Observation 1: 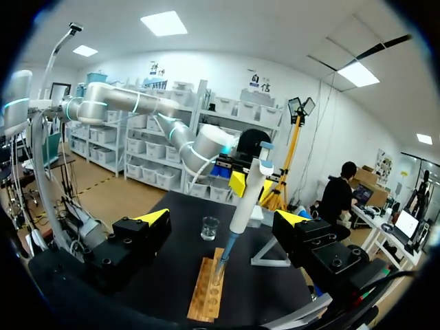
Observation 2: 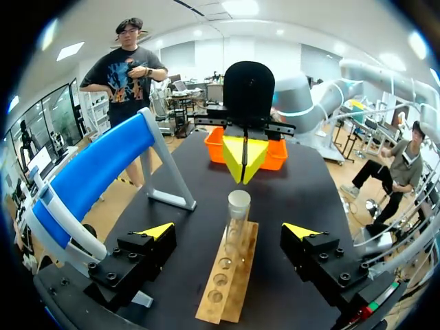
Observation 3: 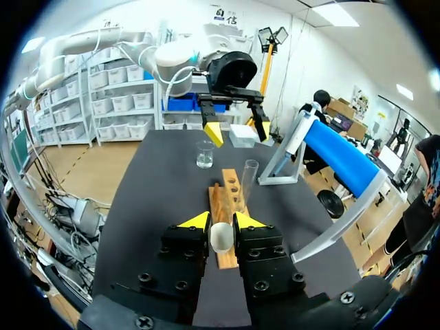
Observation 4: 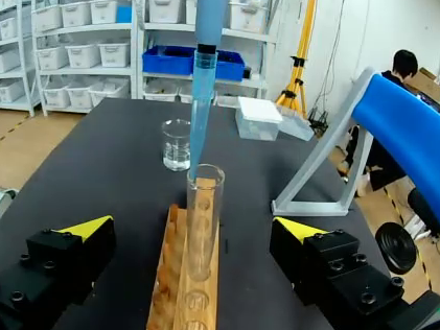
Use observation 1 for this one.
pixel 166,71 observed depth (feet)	7.4
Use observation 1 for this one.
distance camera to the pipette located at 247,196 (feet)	0.6
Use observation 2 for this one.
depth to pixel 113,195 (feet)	4.6
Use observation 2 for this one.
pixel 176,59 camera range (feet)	13.6
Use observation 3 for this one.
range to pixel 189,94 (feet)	6.9
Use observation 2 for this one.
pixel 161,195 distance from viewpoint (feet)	1.3
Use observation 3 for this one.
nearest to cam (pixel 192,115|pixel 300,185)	pixel 300,185
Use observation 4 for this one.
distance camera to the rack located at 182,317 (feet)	0.5
